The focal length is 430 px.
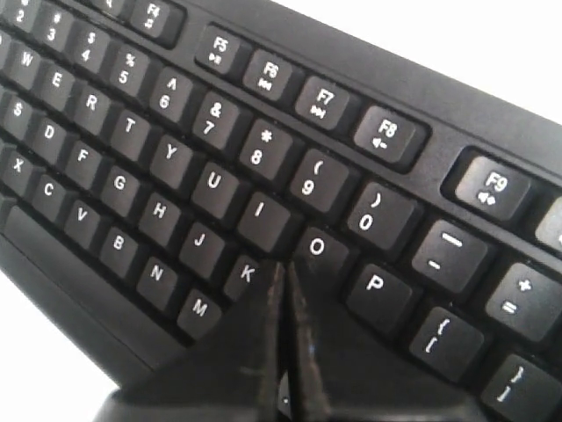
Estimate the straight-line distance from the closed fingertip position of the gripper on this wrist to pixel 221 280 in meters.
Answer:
0.027

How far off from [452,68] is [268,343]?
9.8 cm

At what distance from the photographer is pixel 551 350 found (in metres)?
0.100

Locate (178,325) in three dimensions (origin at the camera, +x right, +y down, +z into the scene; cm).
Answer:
(-3.4, 4.4, 14.4)

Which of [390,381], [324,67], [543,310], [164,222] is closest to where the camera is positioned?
[390,381]

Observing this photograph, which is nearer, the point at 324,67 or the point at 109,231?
the point at 324,67

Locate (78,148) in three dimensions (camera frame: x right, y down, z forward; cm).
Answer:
(-7.4, -1.7, 15.9)

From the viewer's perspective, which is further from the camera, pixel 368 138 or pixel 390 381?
pixel 368 138

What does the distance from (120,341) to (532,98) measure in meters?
0.155

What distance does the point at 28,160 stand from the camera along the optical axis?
170mm

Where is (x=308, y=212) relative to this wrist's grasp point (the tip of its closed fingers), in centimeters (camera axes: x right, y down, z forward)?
(0.7, -2.8, 0.5)

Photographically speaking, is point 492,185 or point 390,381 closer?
point 390,381

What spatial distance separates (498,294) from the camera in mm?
104

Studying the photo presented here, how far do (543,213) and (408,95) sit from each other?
0.043m

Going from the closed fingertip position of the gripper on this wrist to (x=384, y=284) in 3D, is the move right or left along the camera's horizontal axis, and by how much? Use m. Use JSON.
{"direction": "right", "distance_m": 0.026}

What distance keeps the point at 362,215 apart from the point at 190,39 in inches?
3.16

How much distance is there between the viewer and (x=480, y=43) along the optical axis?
0.415 ft

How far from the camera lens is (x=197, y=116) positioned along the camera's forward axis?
0.454 feet

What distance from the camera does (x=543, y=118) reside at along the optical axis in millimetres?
104

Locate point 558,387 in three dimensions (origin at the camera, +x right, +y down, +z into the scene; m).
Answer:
(0.064, 0.044, 0.100)

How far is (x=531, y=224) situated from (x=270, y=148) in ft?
0.230

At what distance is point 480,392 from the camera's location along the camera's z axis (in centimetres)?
10.6

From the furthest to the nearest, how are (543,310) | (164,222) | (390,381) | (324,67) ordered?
(164,222), (324,67), (543,310), (390,381)

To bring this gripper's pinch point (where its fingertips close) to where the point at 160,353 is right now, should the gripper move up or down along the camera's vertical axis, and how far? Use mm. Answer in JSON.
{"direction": "down", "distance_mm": 21}

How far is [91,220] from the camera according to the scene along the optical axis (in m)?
0.158

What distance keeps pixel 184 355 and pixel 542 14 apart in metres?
0.127

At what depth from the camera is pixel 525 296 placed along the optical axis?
10.2cm
